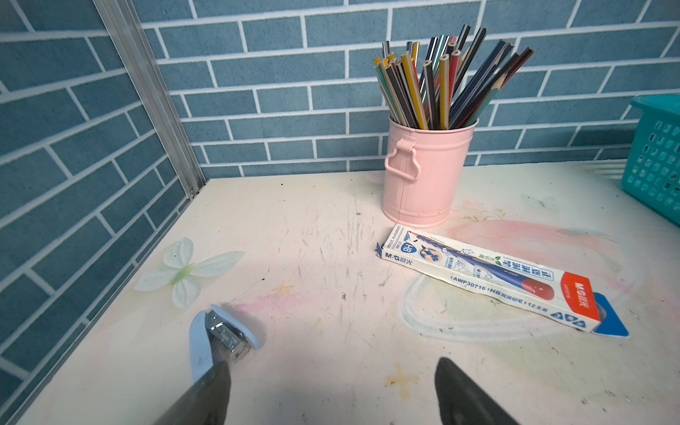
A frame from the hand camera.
distance between the light-blue stapler located at (217, 331) and the spot at (590, 132):
644 mm
the spot at (587, 295) depth from viewpoint:
208 mm
the light-blue stapler located at (217, 331) depth (from camera):
196 mm
the spot at (590, 132) distance from viewpoint:
422 mm
d(the spot at (587, 295), the spot at (96, 252)):
536 mm
closer: the spot at (604, 259) or the spot at (96, 252):
The spot at (604, 259)
farther one between the spot at (218, 175) and the spot at (164, 67):
The spot at (218, 175)
dist the spot at (604, 259) to the spot at (218, 175):
599 mm
